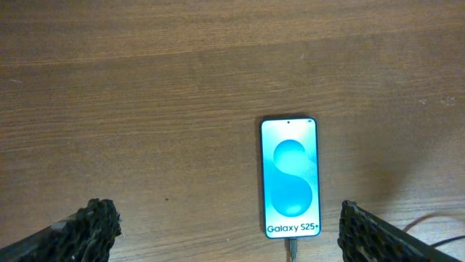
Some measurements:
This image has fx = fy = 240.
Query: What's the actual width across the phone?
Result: 74 millimeters
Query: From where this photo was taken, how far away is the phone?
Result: 312 millimeters
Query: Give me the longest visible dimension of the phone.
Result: 157 millimeters
